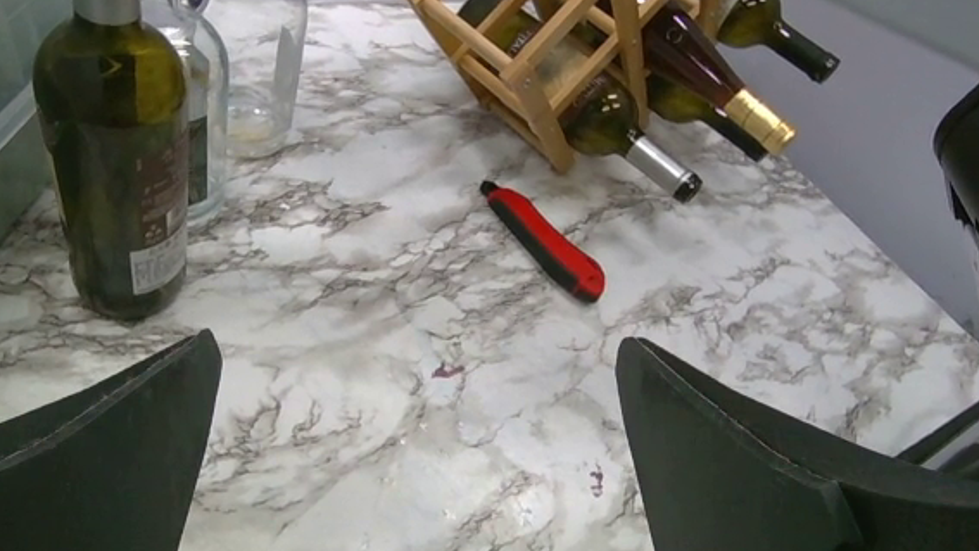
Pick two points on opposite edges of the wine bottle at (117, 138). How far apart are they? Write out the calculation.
Actual size ≈ 7.0 cm
Endpoints: (49, 151), (187, 125)
Size in pixels = √((187 - 49)² + (151 - 125)²) = 140 px
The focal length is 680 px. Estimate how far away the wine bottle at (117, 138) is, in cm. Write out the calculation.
Distance = focal length · actual size / size in pixels = 680 · 7.0 / 140 = 34.0 cm
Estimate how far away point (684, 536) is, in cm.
10.9
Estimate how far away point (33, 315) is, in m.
0.451
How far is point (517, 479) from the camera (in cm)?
47.1
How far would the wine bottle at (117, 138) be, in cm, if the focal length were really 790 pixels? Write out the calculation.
Distance = focal length · actual size / size in pixels = 790 · 7.0 / 140 = 39.5 cm
